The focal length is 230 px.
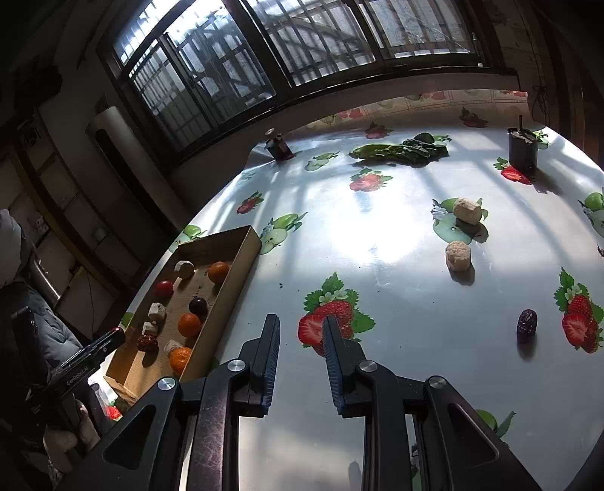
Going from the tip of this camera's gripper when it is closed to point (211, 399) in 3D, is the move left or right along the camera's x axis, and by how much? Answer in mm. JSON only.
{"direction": "left", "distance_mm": 28}

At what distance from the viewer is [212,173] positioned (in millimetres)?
1649

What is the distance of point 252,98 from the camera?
1264 millimetres

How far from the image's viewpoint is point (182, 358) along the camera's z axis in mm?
216

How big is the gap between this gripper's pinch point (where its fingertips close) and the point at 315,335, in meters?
0.089

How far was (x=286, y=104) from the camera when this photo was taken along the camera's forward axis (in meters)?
1.107

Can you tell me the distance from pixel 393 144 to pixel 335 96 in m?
0.827

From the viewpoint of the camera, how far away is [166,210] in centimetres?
171.2

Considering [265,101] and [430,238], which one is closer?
[430,238]

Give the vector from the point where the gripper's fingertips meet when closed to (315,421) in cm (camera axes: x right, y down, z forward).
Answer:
(1.2, 9.0, 2.2)

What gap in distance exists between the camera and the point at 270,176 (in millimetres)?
572

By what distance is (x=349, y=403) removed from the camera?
62 millimetres

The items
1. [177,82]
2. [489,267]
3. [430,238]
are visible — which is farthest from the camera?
[177,82]

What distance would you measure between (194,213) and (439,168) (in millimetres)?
2117

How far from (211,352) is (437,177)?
1.285 feet

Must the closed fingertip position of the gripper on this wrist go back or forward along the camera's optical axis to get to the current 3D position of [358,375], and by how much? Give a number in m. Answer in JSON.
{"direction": "back", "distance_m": 0.057}

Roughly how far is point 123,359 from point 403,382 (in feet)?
1.345

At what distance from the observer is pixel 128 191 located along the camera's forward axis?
4.973 ft

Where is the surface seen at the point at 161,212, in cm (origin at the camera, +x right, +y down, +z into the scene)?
(-115.0, -40.5, 166.7)

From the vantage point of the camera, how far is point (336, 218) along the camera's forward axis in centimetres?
32.1

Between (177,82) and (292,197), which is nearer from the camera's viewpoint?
(292,197)

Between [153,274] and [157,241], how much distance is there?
1.683 metres

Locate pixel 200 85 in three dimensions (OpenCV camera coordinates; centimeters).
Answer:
(-72.3, -129.4, 122.8)

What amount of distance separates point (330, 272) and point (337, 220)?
0.094 metres

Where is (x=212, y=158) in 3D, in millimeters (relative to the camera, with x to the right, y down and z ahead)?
(-646, -769, 1544)

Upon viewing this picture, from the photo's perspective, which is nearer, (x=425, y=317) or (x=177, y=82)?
(x=425, y=317)

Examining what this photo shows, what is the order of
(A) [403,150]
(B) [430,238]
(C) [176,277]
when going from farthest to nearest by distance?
(C) [176,277]
(A) [403,150]
(B) [430,238]
